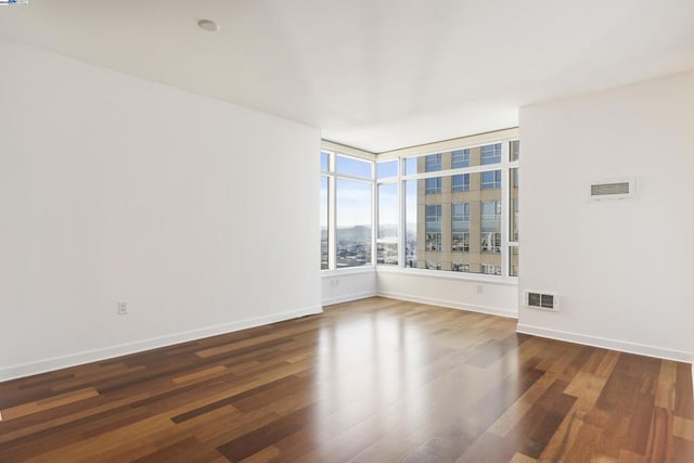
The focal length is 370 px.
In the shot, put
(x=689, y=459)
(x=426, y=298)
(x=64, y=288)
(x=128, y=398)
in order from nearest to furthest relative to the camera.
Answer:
(x=689, y=459) → (x=128, y=398) → (x=64, y=288) → (x=426, y=298)

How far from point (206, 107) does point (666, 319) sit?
516 centimetres

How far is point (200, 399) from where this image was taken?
105 inches

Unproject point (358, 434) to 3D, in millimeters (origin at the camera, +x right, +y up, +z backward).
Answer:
(68, -1203, -2223)

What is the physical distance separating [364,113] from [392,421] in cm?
356

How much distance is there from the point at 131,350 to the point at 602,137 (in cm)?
522

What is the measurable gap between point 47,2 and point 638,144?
200 inches

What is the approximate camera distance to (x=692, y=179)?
11.3 ft

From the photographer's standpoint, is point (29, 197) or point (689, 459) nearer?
point (689, 459)

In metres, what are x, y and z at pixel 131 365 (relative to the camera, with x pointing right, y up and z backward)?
(-1.91, -1.19, -3.32)

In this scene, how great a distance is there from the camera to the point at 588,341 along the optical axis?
4.00m

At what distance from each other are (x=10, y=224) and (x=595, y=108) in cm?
555

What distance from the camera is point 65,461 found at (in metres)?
1.95

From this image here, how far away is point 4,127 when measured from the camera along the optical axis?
9.73 ft

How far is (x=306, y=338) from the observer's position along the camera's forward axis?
13.7ft

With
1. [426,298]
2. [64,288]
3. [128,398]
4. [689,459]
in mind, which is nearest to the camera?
[689,459]

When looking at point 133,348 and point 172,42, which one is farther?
point 133,348

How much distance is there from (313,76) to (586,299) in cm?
367

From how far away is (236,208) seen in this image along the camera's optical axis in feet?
14.8

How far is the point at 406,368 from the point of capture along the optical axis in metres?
3.32

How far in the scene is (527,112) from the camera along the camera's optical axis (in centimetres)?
443

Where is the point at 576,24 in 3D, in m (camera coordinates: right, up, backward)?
(1.63, 1.47, -2.67)

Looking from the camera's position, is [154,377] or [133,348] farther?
[133,348]
